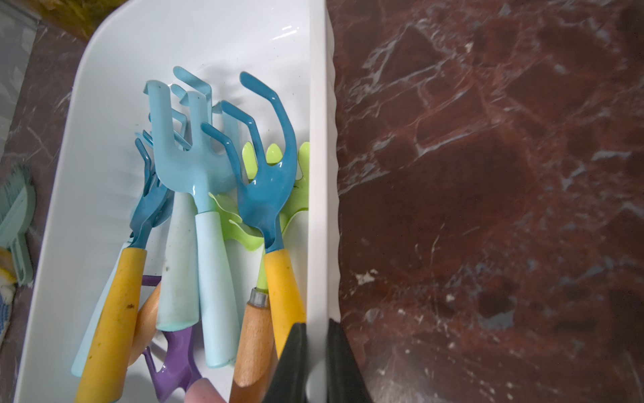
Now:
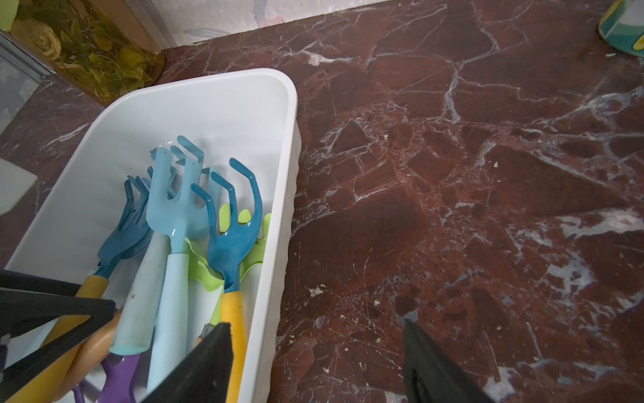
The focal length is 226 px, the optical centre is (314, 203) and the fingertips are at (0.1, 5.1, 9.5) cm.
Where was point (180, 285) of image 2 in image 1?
[216, 249]
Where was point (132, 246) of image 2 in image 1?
[158, 211]
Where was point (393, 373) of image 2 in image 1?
[472, 388]
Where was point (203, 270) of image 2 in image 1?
[238, 229]
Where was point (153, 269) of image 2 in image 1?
[183, 235]
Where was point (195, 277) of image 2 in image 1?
[231, 236]
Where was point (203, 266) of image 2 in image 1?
[236, 225]
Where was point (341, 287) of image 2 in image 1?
[399, 275]
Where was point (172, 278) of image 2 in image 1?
[206, 242]
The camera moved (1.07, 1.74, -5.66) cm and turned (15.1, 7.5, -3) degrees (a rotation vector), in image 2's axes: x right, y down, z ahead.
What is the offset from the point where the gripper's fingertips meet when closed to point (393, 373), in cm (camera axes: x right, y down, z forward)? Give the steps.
Match in image 1: (472, 388)
Lens distortion: small
Corrected for the turn = (472, 388) rotated by (-15.1, -7.5, 3) degrees = (458, 502)
Shift in y = 502 − 373 = 129 px
Pixels from centre = 502 − 203 = 299 px
Depth = (focal length × move down − pixels from centre × move ahead) / shift = (226 × 1.74 − 299 × (-5.66)) / 129 = (393.24 − (-1692.34)) / 129 = 2085.58 / 129 = 16.2 cm
Right of the camera ≈ 5.6 cm
Down from the camera ≈ 11.4 cm
Offset = (right, down, depth) − fingertips = (5.6, 11.4, 16.2) − (0.1, 5.1, 9.5) = (5.5, 6.3, 6.7) cm
Between the fingers? no
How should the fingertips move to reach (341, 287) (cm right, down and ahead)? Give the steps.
Match in image 1: (399, 275)
Lens distortion: small
Corrected for the turn = (399, 275) rotated by (-15.1, -7.5, 3) degrees = (369, 348)
Shift in y = 348 − 287 = 61 px
Pixels from centre = 348 − 203 = 145 px
Depth = (focal length × move down − pixels from centre × move ahead) / shift = (226 × 1.74 − 145 × (-5.66)) / 61 = (393.24 − (-820.7)) / 61 = 1213.94 / 61 = 19.9 cm
Right of the camera ≈ 2.3 cm
Down from the camera ≈ 6.9 cm
Offset = (right, down, depth) − fingertips = (2.3, 6.9, 19.9) − (0.1, 5.1, 9.5) = (2.2, 1.8, 10.4) cm
Between the fingers? no
